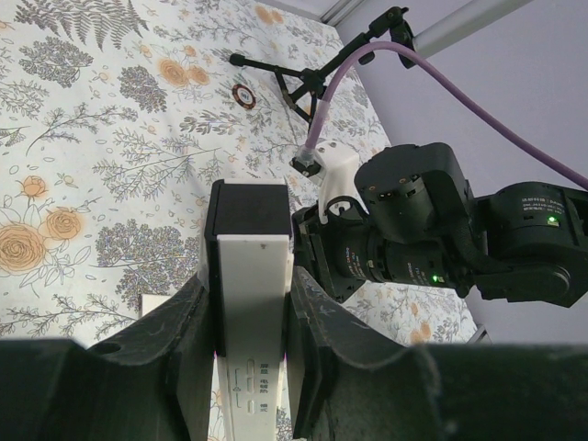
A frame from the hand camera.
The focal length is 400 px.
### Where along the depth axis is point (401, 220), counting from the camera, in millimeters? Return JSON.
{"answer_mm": 290}

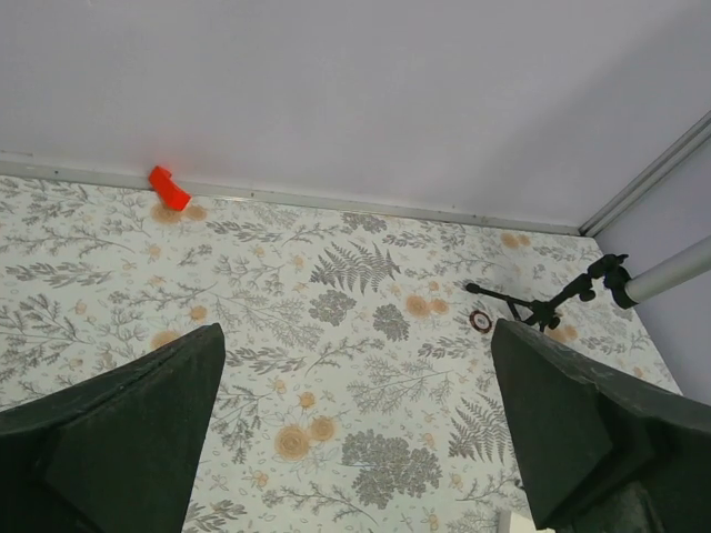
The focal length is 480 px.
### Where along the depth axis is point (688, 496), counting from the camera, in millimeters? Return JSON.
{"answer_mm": 60}

